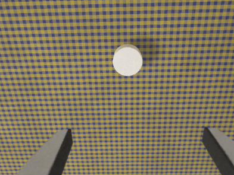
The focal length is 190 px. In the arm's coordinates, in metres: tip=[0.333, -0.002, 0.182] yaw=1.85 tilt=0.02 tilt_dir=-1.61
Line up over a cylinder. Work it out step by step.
Cylinder: at (127, 60)
Spot straight below the gripper: (131, 63)
Error right in the picture ≈ -0.005 m
Error up in the picture ≈ 0.005 m
Picture right, in the arm's axes = (cos(yaw), sin(yaw)) = (cos(1.85), sin(1.85)) = (-0.276, 0.961)
Picture up, in the arm's axes = (-sin(yaw), cos(yaw)) = (-0.961, -0.276)
Move = error right · picture right + error up · picture up = -0.005 · (-0.276, 0.961) + 0.005 · (-0.961, -0.276) = (-0.003, -0.006) m
New position = tip + move = (0.333, -0.002) + (-0.003, -0.006) = (0.330, -0.008) m
Distance to move = √((-0.003)² + (-0.006)²) = 0.007 m
Already lined up (within 0.02 m)? 0.007 < 0.02, so yes
